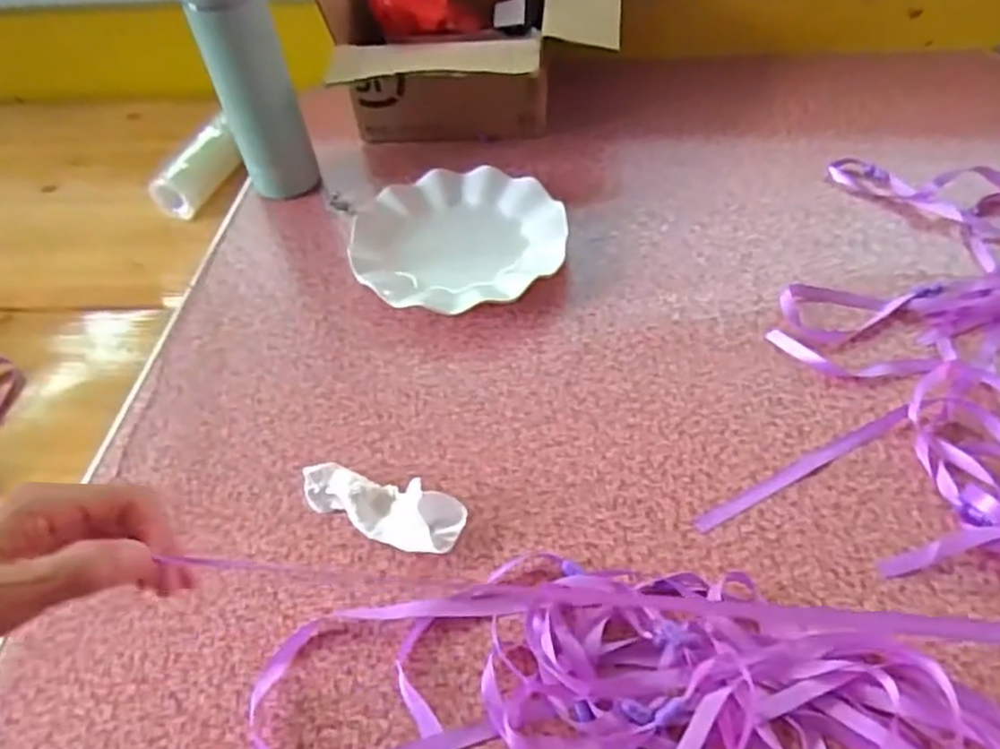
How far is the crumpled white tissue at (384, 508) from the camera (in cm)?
46.2
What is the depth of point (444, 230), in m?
0.613
